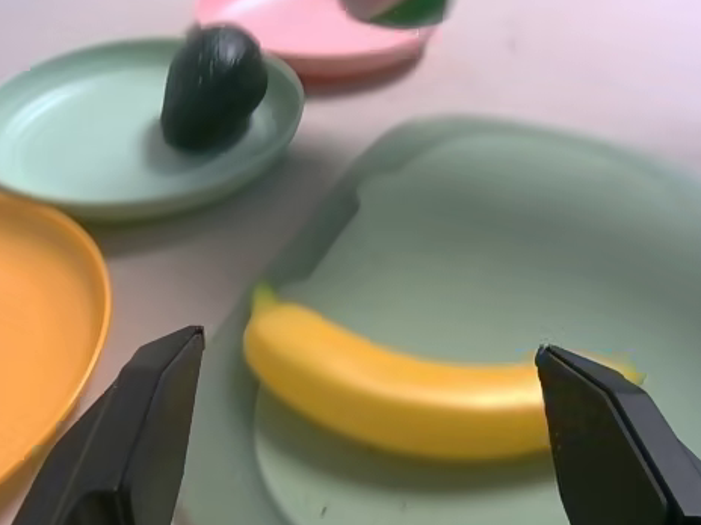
What depth does the camera see the avocado at [216, 89] at in inches? Digits only.
Answer:
13.3
How much is the width of the avocado at [216, 89] in inches? Digits only.
Answer:
2.2
